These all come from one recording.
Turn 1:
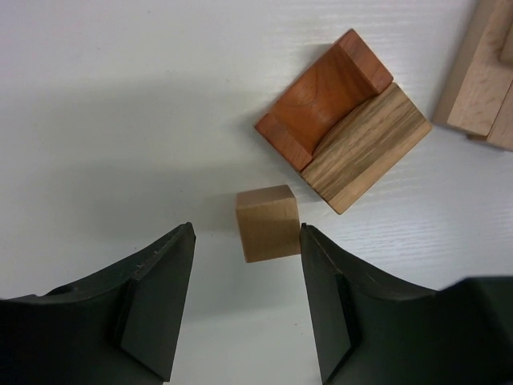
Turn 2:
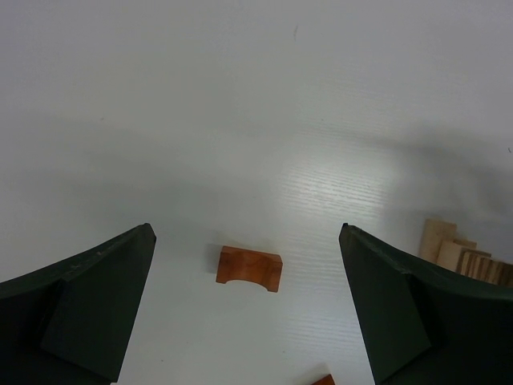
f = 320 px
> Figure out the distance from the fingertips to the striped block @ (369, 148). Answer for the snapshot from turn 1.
6.9 cm
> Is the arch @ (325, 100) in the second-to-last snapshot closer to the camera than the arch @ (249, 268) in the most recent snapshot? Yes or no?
yes
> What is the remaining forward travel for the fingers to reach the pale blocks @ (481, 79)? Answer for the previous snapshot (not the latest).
6.0 cm
